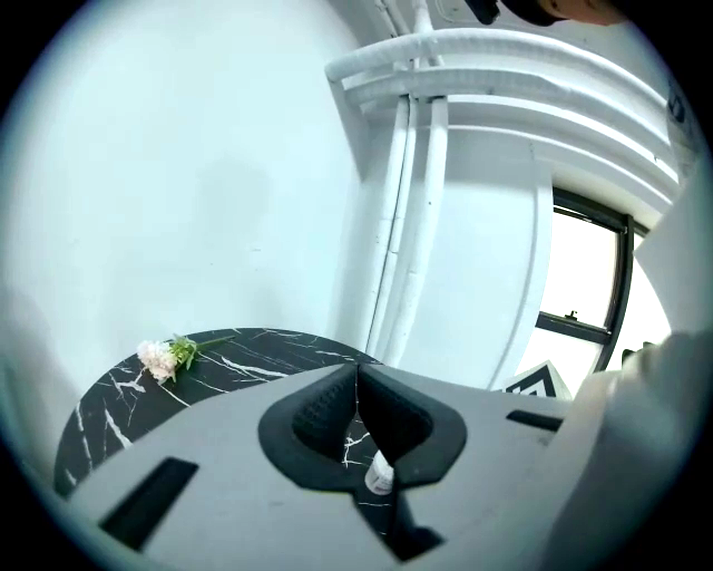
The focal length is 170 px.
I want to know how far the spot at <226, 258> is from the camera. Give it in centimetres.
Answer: 49.8 centimeters
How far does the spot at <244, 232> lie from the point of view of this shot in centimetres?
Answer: 53.3 centimeters
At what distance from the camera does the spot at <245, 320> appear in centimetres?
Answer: 60.5 centimeters
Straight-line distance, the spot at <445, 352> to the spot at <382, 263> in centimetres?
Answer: 63.7 centimeters
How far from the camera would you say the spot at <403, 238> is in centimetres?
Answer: 77.0 centimeters
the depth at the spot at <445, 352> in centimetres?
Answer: 87.4 centimeters
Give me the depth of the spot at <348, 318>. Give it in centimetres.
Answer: 113.3 centimeters
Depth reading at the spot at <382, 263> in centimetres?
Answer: 79.4 centimeters
